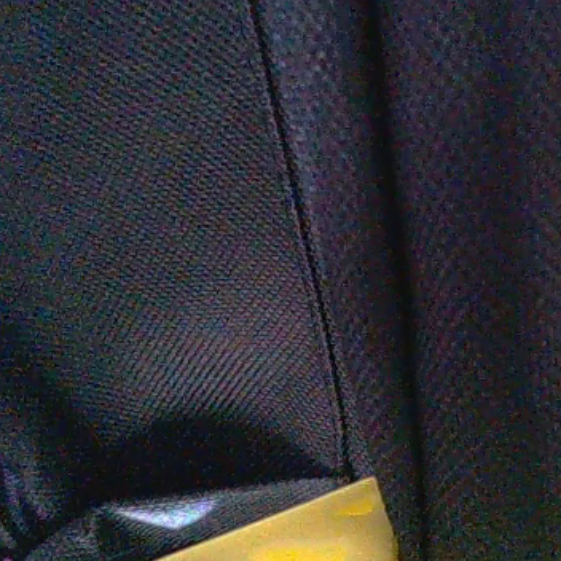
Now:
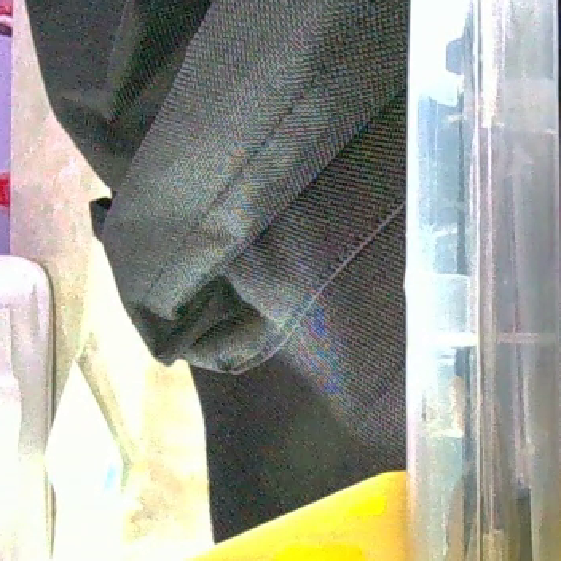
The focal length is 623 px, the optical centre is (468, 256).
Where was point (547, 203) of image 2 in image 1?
moved
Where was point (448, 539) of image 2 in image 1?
moved
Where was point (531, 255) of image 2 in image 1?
moved
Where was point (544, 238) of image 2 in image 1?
moved
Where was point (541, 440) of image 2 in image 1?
moved
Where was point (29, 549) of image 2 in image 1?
out of view
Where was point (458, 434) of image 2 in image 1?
moved
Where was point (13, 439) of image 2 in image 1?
out of view
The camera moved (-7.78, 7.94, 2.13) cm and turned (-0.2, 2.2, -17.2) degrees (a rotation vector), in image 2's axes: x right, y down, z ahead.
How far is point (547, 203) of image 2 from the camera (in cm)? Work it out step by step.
In image 1: it moved, so can't triangulate
Depth ~ 7.0 cm
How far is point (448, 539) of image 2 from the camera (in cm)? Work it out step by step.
In image 1: it moved, so can't triangulate
Depth ~ 6.3 cm
